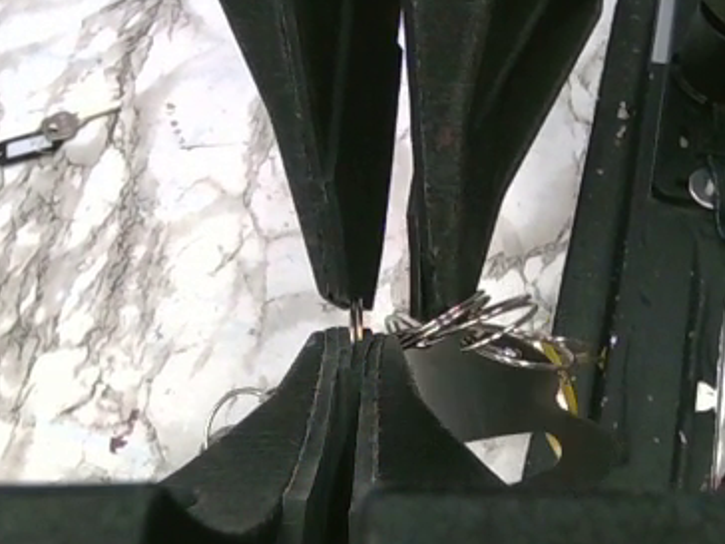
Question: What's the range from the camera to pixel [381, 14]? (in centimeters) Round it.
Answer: 17cm or so.

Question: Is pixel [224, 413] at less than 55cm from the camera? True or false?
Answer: True

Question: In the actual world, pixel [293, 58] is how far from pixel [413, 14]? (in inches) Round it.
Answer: About 1in apart.

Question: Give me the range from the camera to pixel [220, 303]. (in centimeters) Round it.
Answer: Roughly 45cm from the viewpoint.

